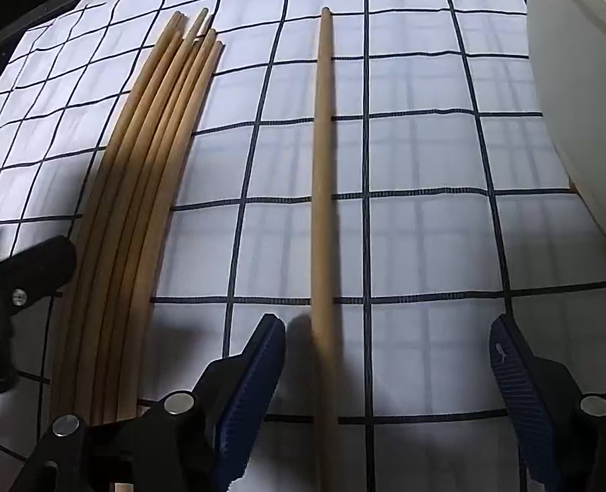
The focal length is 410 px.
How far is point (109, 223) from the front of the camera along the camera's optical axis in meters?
0.17

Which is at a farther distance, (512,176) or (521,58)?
(521,58)

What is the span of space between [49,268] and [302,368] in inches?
3.89

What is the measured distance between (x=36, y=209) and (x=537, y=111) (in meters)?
0.26

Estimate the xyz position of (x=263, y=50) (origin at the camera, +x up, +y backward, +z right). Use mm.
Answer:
(100, -195, -24)

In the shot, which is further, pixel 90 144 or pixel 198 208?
pixel 90 144

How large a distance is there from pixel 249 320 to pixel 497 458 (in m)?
0.09

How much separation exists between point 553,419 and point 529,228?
0.267ft

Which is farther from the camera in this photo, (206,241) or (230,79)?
(230,79)

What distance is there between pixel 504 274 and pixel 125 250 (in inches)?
5.78

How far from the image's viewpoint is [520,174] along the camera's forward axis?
13.7cm

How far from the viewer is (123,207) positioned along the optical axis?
0.561ft

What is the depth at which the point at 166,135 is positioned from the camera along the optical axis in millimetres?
181

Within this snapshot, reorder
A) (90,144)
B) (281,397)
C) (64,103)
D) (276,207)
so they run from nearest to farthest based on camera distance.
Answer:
(281,397) < (276,207) < (90,144) < (64,103)

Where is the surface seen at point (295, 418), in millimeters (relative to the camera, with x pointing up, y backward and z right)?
(-54, -121, -4)

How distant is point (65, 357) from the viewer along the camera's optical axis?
0.490 ft

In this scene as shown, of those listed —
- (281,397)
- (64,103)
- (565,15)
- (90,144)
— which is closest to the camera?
(565,15)

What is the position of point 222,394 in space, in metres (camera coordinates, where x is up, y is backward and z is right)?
(-0.033, -0.088, -0.019)

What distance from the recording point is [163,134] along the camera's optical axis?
18.3 cm

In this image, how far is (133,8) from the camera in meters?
0.25

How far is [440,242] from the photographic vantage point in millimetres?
134

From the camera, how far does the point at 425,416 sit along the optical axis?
11.2 cm

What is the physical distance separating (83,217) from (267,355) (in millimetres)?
126
